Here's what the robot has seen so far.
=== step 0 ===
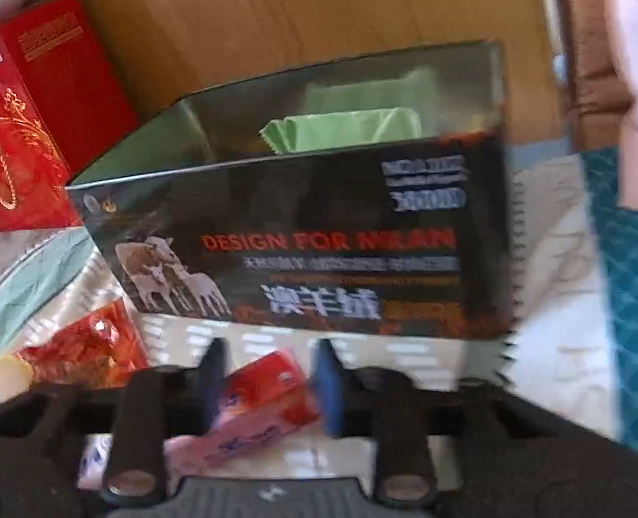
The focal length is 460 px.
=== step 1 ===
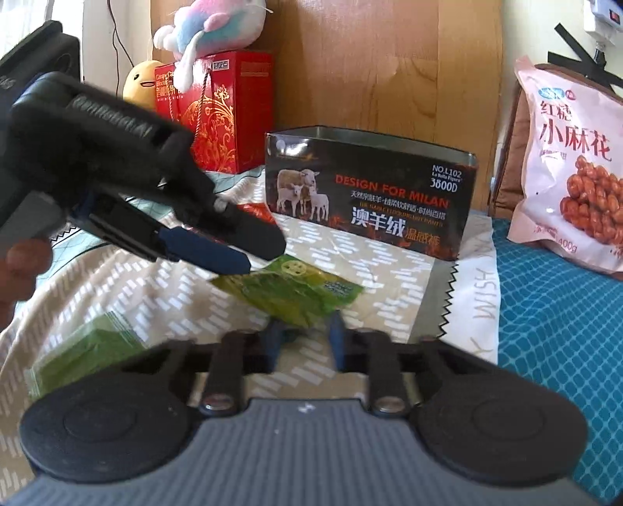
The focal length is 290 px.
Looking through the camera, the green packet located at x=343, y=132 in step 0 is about 9.4 inches away.
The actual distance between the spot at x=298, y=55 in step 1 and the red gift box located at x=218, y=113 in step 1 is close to 6.3 inches.
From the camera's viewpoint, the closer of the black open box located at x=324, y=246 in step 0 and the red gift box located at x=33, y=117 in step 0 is the black open box.
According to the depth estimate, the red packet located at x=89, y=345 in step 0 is 8.6 inches from the camera.
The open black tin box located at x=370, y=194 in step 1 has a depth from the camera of 9.4 inches.
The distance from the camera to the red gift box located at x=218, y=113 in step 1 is 15.5 inches.
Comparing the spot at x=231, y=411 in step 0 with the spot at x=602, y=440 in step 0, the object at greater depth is the spot at x=231, y=411 in step 0.
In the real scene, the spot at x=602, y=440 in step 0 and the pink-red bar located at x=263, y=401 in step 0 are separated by 4.3 inches, point to point.
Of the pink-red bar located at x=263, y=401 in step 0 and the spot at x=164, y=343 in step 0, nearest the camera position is the pink-red bar located at x=263, y=401 in step 0.
